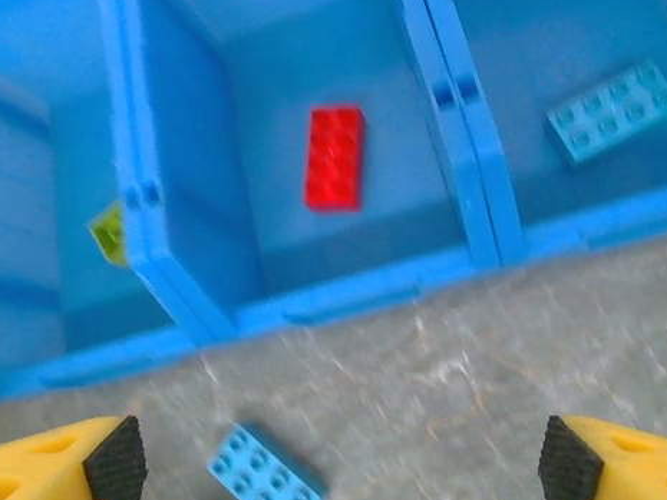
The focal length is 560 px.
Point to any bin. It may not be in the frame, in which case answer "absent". (347, 290)
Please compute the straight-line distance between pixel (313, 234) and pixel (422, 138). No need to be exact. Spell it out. Nine centimetres.
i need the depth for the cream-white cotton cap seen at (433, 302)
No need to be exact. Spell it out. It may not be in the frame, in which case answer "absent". absent
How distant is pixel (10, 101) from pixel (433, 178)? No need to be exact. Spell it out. Thirty-one centimetres.
